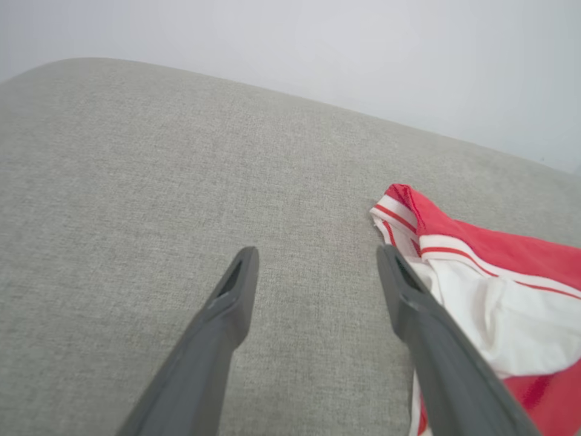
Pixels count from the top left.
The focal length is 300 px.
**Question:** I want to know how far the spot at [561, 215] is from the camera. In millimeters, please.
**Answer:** The depth is 297 millimeters.

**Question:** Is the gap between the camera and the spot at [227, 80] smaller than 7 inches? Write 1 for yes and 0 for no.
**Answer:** 0

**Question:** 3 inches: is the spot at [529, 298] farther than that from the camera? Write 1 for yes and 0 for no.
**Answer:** 1

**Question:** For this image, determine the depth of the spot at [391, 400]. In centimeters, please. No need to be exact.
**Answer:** Approximately 16 centimeters.

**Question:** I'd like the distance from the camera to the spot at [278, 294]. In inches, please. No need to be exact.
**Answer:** The camera is 7 inches from the spot at [278, 294].

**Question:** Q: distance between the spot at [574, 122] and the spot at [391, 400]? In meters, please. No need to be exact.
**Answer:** The distance is about 0.77 meters.

